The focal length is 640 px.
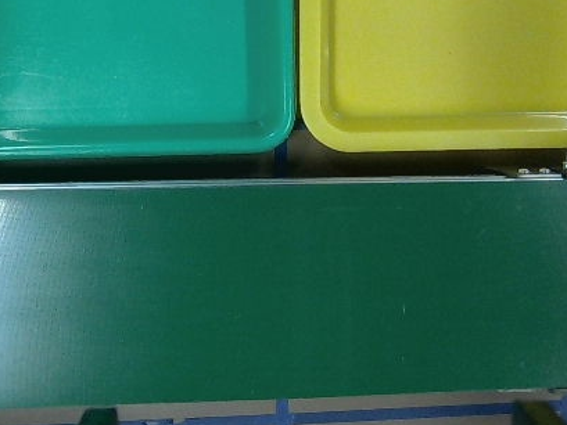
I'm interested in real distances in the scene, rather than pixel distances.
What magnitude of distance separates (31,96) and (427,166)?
0.30 meters

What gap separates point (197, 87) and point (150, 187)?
97mm

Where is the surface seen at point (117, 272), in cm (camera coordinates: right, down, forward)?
(-10.9, 3.9, 42.0)

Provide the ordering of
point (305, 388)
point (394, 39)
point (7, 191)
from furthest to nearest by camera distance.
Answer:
point (394, 39) → point (305, 388) → point (7, 191)

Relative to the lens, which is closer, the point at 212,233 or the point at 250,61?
the point at 212,233

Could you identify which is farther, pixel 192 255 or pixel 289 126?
pixel 289 126

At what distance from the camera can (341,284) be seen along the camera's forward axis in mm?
434

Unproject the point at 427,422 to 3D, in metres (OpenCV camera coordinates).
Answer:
(0.118, 0.172, 0.539)

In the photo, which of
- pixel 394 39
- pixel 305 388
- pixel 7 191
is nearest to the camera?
pixel 7 191

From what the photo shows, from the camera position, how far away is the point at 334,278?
43.3 cm

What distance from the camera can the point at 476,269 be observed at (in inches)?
17.34

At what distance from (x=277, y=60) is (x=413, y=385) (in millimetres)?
245

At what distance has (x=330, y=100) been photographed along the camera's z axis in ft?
1.55

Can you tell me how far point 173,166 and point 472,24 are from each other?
0.805 ft

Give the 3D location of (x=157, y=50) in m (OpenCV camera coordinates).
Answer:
(-0.091, -0.118, 0.461)

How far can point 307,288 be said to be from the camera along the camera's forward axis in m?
0.43

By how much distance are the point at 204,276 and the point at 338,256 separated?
0.09m

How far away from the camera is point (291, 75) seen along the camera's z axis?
448mm

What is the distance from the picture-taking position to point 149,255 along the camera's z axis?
420 millimetres

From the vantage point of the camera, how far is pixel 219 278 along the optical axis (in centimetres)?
42.6

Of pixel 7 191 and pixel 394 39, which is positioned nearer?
pixel 7 191

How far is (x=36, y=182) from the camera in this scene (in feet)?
1.55

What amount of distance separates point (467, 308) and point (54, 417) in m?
0.33
